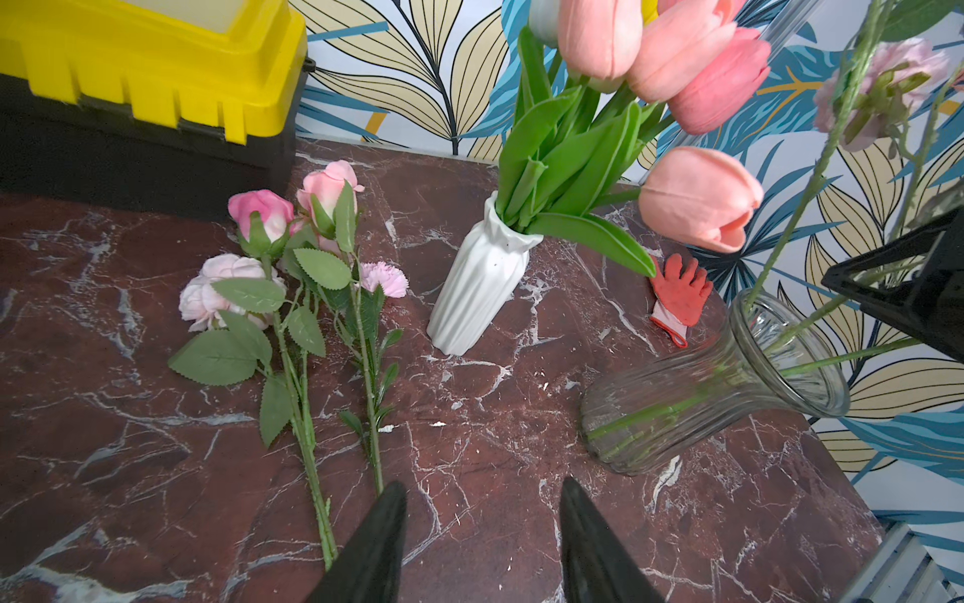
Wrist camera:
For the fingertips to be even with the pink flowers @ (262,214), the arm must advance 23.6 centimeters.
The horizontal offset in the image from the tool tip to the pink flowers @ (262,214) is 19.4 centimeters to the left.
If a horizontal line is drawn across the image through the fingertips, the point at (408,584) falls below it.
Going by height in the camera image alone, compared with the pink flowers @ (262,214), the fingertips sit lower.
